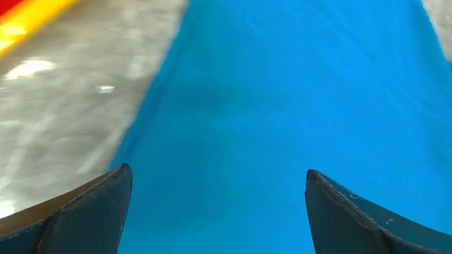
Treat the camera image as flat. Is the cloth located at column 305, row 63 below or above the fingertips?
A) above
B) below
A)

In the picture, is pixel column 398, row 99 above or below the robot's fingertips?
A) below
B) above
B)

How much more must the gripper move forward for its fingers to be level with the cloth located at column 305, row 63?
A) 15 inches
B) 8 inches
B)

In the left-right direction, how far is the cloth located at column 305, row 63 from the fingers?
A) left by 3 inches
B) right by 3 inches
B)

